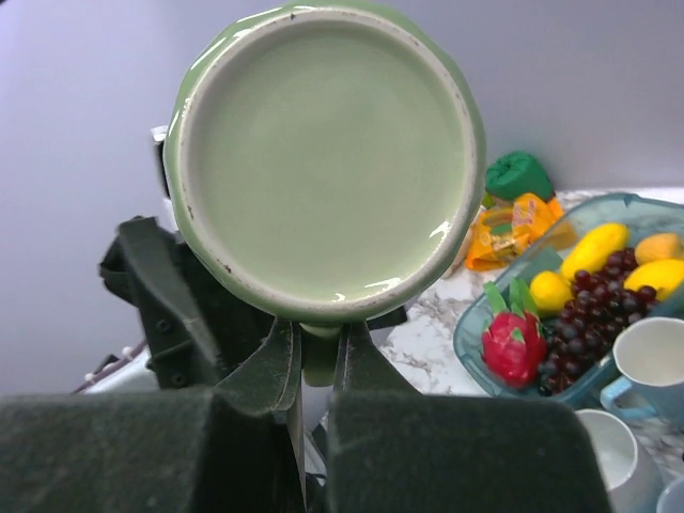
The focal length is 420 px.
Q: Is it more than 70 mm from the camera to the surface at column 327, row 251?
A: Yes
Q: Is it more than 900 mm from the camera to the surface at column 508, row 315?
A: No
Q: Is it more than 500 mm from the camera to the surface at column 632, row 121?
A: Yes
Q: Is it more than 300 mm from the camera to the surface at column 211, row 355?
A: No
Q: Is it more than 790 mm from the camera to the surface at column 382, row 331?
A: Yes
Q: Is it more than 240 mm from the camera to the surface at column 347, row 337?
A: No
